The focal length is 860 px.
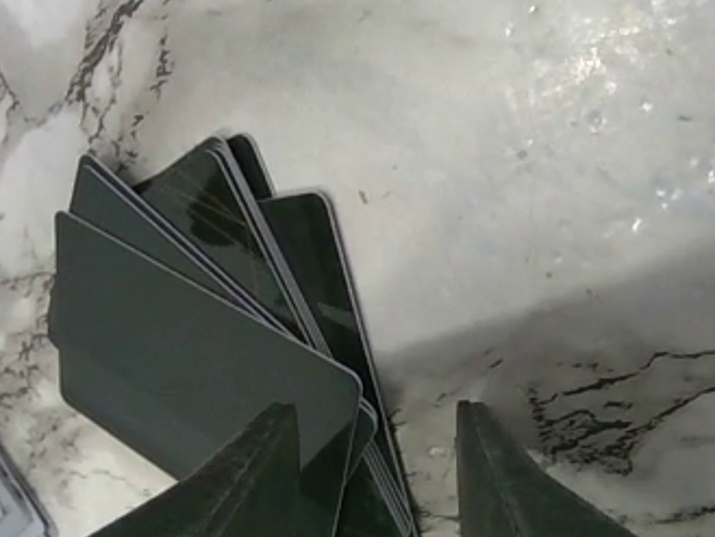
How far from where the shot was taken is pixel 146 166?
7.17 inches

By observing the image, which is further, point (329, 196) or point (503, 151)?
point (329, 196)

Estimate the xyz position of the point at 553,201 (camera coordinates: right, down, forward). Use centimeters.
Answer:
(3.0, -1.0, 12.9)

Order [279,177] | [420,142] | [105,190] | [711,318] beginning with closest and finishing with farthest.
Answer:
[711,318] → [420,142] → [279,177] → [105,190]

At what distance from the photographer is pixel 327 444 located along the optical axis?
0.548ft

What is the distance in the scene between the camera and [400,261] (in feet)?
0.493

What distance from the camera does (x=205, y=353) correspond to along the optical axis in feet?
0.586

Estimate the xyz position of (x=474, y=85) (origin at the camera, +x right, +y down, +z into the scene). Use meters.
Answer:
(0.018, -0.028, 0.131)

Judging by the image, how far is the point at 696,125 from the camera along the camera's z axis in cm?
11.3

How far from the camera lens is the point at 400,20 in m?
0.136

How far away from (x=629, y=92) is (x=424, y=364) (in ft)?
0.201

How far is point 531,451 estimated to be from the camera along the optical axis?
146mm

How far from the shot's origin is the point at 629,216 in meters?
0.123

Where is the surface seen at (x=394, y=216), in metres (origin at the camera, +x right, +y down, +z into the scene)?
(0.007, -0.009, 0.148)

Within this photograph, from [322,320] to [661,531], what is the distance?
71mm

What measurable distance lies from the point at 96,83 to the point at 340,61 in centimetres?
6.4

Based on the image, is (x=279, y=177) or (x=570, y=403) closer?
(x=570, y=403)

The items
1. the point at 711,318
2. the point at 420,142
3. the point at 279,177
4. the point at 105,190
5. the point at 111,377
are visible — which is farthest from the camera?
the point at 111,377

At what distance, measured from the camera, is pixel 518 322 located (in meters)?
0.140

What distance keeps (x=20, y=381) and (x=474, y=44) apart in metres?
0.172

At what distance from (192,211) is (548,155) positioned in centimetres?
7.5

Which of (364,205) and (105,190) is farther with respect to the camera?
(105,190)
